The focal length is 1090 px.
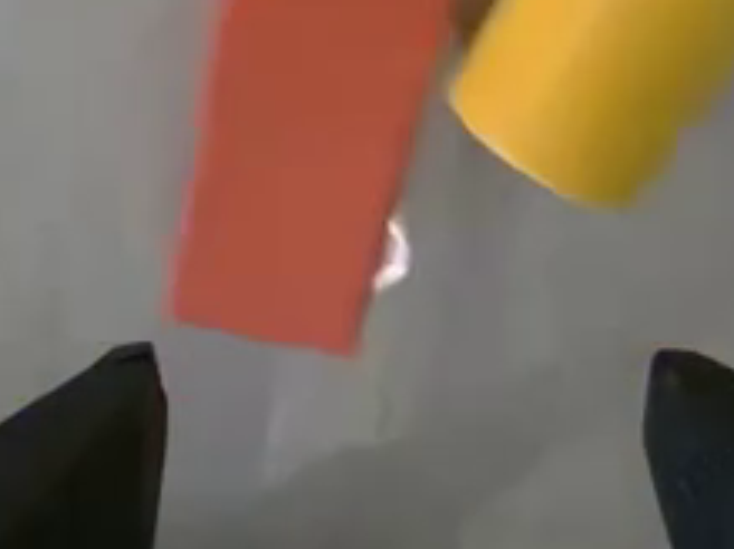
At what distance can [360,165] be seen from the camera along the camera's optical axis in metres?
0.148

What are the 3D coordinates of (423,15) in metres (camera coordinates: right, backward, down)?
(0.007, -0.135, -0.033)

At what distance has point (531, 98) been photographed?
13.1 centimetres

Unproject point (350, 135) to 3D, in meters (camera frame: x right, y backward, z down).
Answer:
(-0.002, -0.145, -0.019)

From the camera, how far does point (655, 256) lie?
18.0cm

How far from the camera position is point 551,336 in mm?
188

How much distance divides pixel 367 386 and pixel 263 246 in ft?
0.153

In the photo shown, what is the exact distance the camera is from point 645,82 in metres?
0.129

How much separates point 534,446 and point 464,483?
0.015 meters

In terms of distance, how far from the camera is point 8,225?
17.2 centimetres

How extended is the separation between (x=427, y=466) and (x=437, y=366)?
23mm

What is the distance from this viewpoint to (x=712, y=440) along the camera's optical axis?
93mm

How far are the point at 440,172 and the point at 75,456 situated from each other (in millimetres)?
101

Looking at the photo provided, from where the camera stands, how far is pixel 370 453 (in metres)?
0.201

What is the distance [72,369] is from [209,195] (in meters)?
0.055

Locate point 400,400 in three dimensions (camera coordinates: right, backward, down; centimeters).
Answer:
(0.6, -19.4, 2.2)

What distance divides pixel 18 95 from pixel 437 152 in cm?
6.4

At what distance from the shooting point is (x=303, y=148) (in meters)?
0.147
